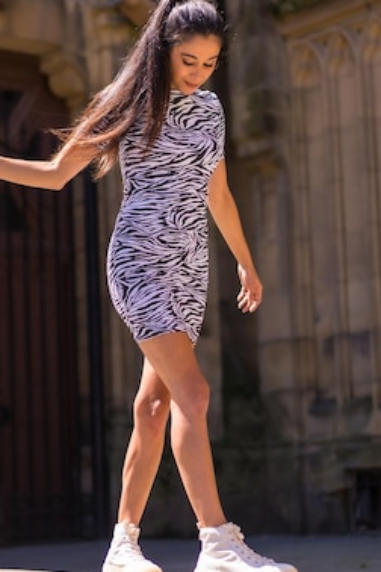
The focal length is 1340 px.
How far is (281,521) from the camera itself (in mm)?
9680

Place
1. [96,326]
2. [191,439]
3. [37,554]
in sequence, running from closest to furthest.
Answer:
[191,439] < [37,554] < [96,326]

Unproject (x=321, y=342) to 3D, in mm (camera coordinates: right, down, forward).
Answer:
(955, 415, 9849)

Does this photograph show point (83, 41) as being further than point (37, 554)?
Yes

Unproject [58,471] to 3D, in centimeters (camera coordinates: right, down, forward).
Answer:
(-95, 133, 959)

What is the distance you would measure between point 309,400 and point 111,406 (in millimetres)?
1461

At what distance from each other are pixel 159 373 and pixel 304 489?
6085 mm

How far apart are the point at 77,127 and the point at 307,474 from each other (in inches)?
241

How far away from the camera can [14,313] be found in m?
9.63

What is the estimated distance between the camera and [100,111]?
3.94 m

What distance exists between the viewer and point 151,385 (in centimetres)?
389

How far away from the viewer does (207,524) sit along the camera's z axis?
12.2 ft

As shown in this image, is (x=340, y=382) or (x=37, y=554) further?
(x=340, y=382)

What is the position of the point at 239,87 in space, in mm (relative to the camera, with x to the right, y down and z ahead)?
(371, -1503, 10255)

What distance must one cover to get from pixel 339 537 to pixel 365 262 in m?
1.96

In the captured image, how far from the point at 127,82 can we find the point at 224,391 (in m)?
6.39

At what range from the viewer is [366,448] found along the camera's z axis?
9306 mm

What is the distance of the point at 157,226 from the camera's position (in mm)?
3860

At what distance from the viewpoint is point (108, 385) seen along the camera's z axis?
9700mm

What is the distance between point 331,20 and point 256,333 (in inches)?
93.2

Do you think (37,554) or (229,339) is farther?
(229,339)

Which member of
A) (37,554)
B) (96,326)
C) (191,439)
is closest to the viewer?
(191,439)

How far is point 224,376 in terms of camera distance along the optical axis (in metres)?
10.2
